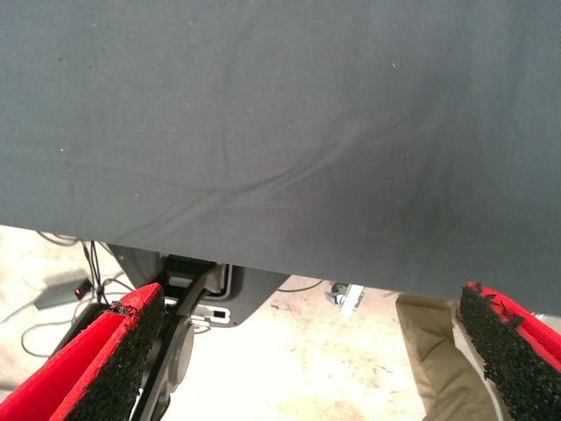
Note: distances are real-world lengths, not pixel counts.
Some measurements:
Prompt: Say how far pixel 448,166 is from pixel 61,38.
Response: 26.4 cm

Prompt: i need the depth for pixel 425,16
Response: 19.4 cm

Prompt: How far does pixel 17,57 lie from the point of view of this shot?
Response: 21.6 cm

Prompt: Pixel 448,166 is how far from the camera?
Response: 22.9 cm

Prompt: Need depth of pixel 441,170 from the camera.
Response: 23.0 cm

Prompt: Pixel 198,56 closer than pixel 401,220?
Response: Yes

Prompt: what's the real distance pixel 441,170 to pixel 198,56
Response: 17.7 cm

Prompt: please estimate depth for pixel 61,38
Response: 20.8 cm

